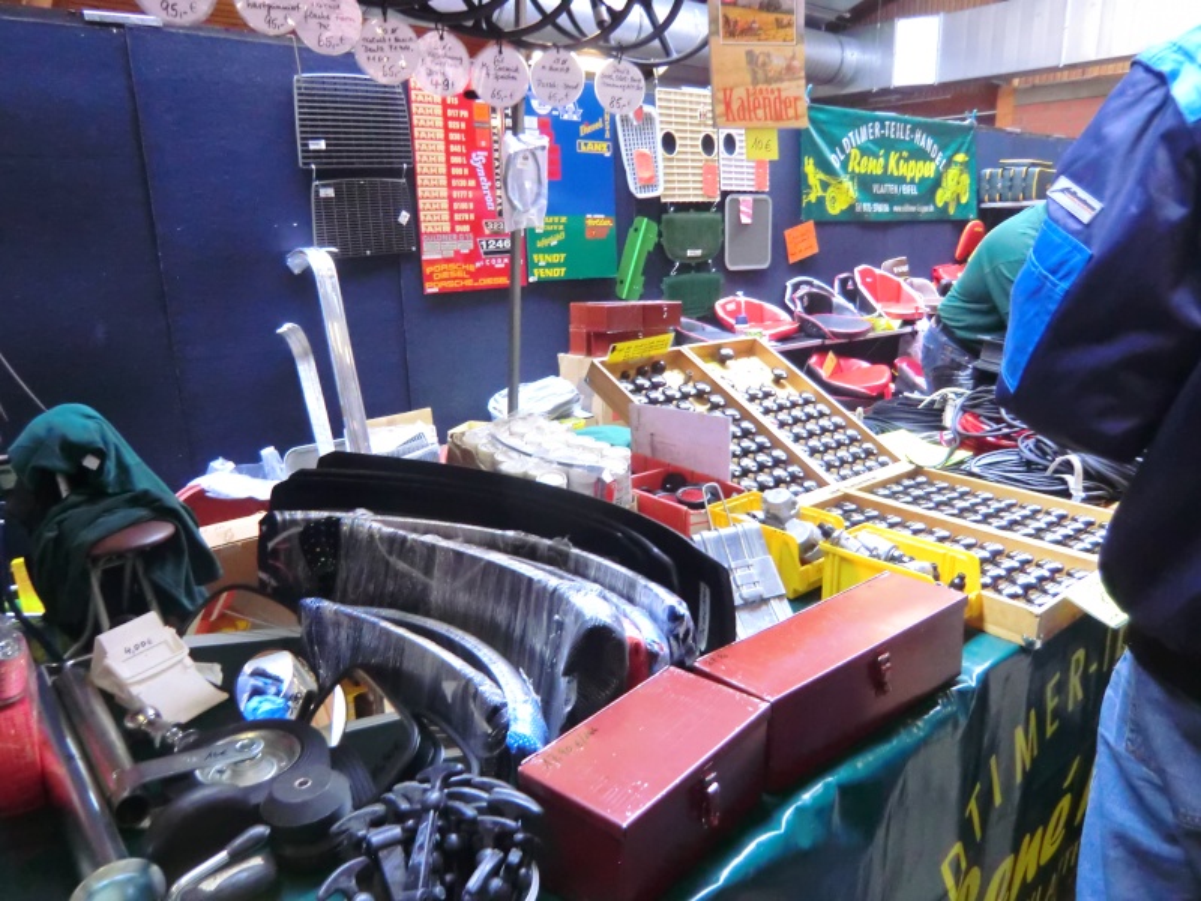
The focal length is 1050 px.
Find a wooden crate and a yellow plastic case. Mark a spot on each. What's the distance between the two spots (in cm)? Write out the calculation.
Wooden crate: at (991, 602), depth ≈ 167.7 cm
Yellow plastic case: at (916, 548), depth ≈ 176.0 cm
Difference in the image plane ≈ 12.4 cm
Depth difference = 176.0 − 167.7 = 8.3 cm
Total distance = √(difference in the image plane² + depth difference²) = √(12.4² + 8.3²) = 14.9 cm
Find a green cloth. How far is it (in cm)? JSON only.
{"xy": [102, 512], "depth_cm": 170.0}
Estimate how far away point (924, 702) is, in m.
1.493
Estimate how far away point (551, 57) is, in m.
1.812
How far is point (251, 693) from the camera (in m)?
1.488
